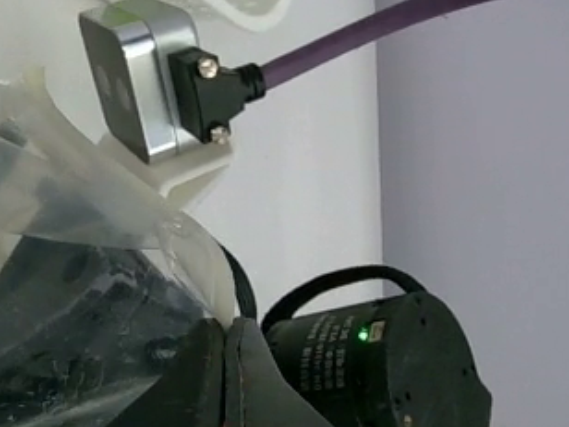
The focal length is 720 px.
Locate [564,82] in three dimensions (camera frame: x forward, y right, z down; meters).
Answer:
(0.794, 0.294, -0.138)

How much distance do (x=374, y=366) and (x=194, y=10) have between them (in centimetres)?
30.3

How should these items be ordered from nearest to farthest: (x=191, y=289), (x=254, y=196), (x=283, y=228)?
1. (x=191, y=289)
2. (x=254, y=196)
3. (x=283, y=228)

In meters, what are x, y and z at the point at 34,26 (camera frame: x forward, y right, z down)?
(0.402, -0.142, -0.106)

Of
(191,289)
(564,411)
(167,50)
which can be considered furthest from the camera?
(564,411)

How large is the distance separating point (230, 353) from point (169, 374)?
0.050 feet

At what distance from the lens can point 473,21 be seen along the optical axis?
85.0 centimetres

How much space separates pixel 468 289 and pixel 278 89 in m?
0.331

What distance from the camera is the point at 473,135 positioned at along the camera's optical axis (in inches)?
32.77

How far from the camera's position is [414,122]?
869mm

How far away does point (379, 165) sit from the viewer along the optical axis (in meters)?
0.847

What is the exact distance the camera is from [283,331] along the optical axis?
0.775 feet

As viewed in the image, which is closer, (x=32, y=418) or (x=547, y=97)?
(x=32, y=418)

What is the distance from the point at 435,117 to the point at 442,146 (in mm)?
36

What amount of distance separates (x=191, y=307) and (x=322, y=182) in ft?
1.836

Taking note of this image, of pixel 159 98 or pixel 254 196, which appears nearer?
pixel 159 98

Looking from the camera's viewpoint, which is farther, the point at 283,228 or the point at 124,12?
the point at 283,228

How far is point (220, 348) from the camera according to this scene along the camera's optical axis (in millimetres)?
122

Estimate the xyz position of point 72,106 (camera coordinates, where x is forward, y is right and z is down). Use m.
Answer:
(0.422, -0.126, -0.064)

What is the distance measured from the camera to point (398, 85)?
0.883 metres

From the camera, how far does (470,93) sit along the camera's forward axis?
2.761 ft

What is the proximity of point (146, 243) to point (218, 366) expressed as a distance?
0.190ft

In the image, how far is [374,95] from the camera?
85.0 cm
